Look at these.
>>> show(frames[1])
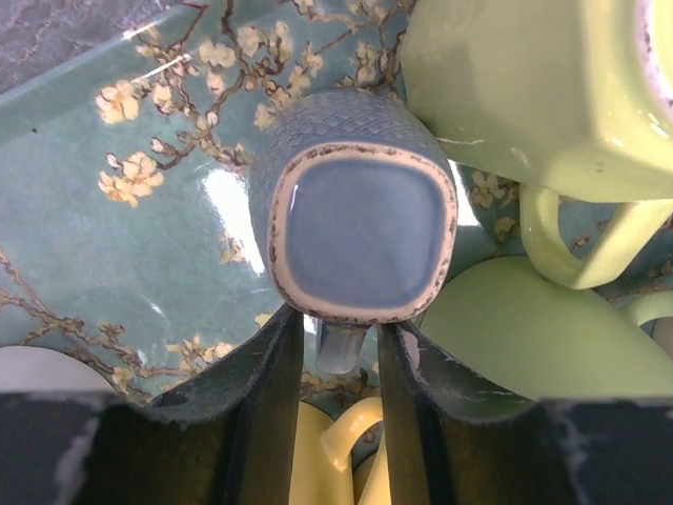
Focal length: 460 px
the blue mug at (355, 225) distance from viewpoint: 95 mm
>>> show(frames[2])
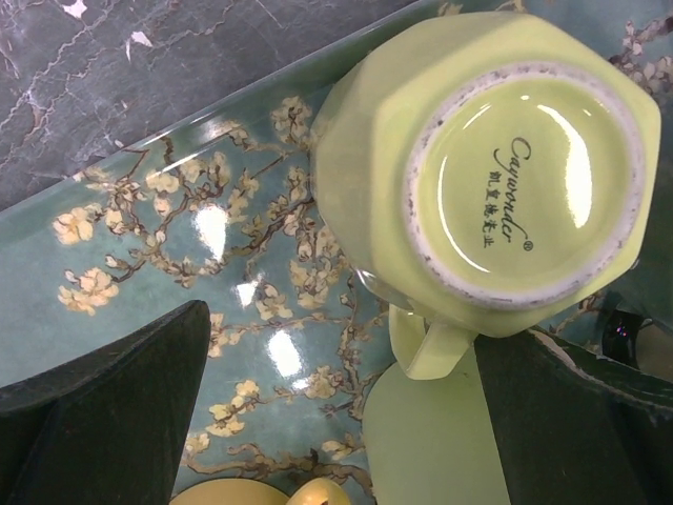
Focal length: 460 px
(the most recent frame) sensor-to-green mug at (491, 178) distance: 86 mm
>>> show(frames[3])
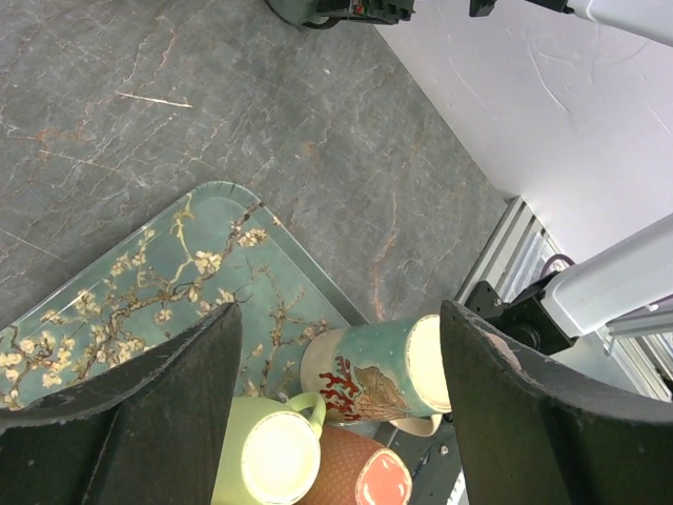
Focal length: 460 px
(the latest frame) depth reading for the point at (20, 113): 366 mm
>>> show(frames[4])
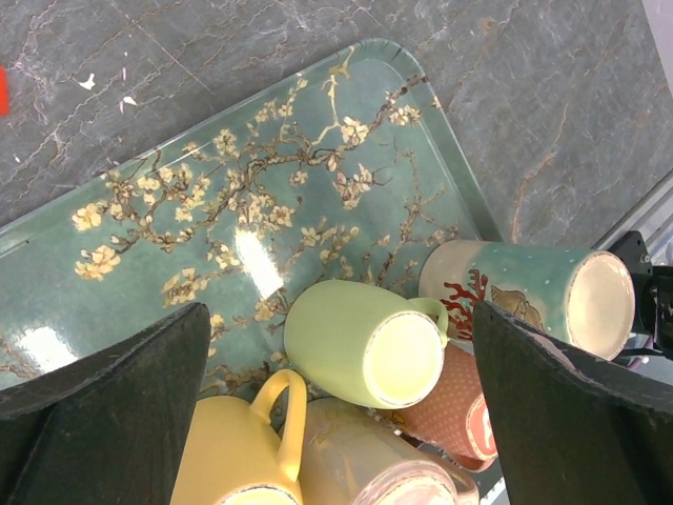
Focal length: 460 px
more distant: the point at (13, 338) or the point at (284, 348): the point at (284, 348)
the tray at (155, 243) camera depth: 302 mm
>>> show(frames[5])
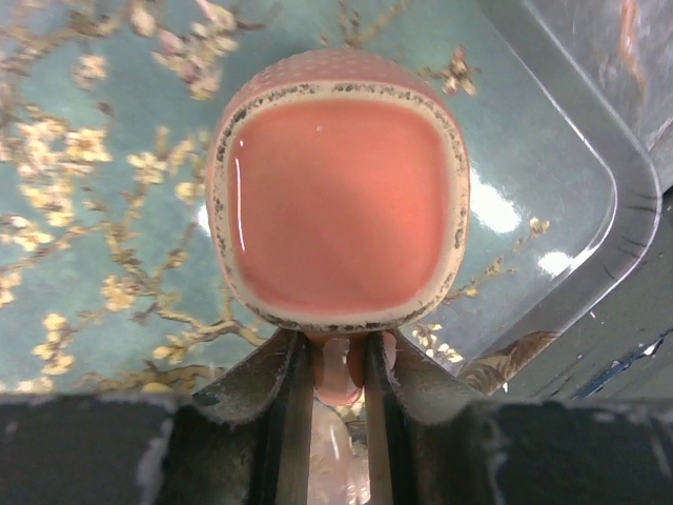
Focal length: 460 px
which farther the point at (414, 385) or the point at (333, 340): the point at (333, 340)
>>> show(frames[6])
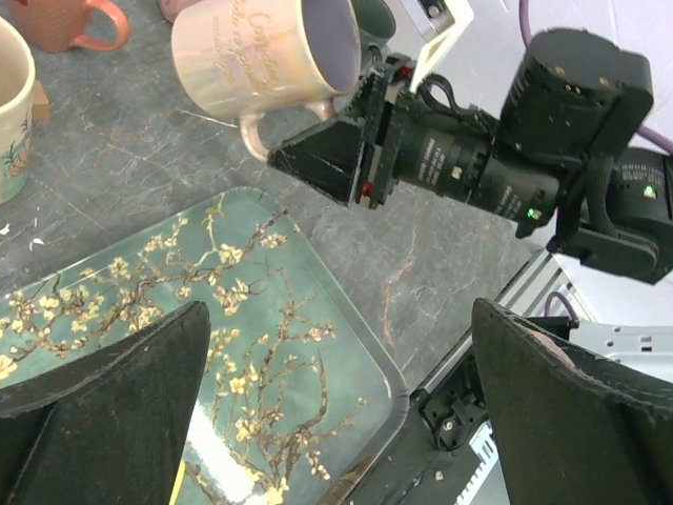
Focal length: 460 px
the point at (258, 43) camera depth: 283 mm
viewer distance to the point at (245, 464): 396 mm
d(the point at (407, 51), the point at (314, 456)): 626 mm
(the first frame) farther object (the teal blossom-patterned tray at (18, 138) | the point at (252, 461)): the teal blossom-patterned tray at (18, 138)
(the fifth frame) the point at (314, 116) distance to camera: 83 mm
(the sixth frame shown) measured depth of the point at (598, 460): 74 mm
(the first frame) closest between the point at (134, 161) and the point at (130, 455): the point at (130, 455)
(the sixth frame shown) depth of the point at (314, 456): 430 mm
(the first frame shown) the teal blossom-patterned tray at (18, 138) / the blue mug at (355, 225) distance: 157 mm
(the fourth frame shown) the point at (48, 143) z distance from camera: 280 mm
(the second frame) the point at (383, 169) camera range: 86 mm
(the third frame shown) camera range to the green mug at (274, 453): 290 mm
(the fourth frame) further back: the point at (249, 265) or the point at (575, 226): the point at (575, 226)
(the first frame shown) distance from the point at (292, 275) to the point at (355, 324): 21 mm
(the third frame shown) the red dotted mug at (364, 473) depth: 319 mm
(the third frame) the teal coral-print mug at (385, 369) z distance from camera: 344 mm
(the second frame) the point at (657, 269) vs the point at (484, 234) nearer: the point at (484, 234)
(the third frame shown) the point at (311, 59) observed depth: 571 mm
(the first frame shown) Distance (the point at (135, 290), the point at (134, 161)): 56 mm
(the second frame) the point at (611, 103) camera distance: 82 mm
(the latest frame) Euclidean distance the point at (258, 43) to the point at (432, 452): 443 mm
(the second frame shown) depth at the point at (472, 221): 88 mm
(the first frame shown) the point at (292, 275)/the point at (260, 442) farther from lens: the point at (292, 275)
